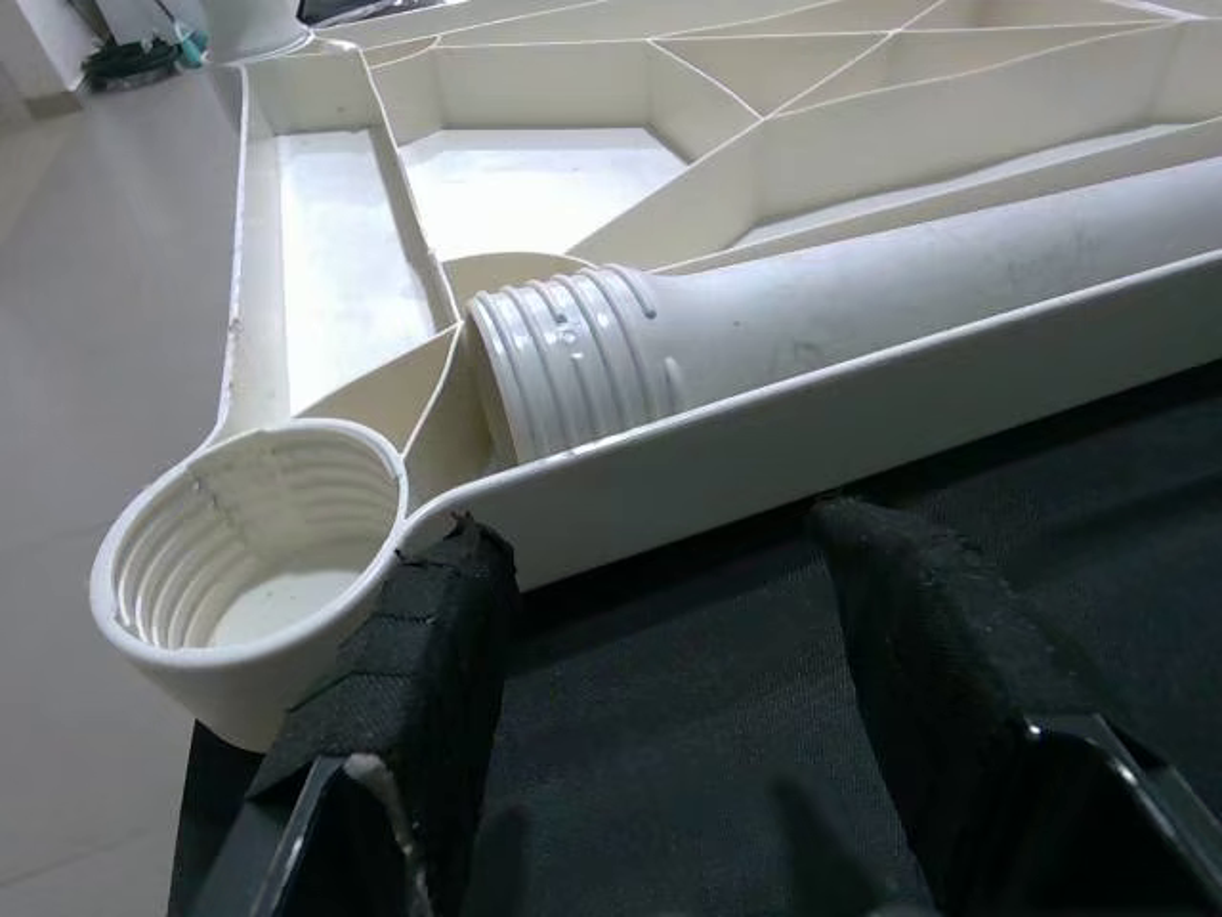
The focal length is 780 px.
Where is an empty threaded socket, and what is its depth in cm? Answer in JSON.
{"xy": [251, 554], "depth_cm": 16.5}
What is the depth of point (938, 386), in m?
0.173
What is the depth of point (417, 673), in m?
0.069
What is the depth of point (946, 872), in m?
0.069
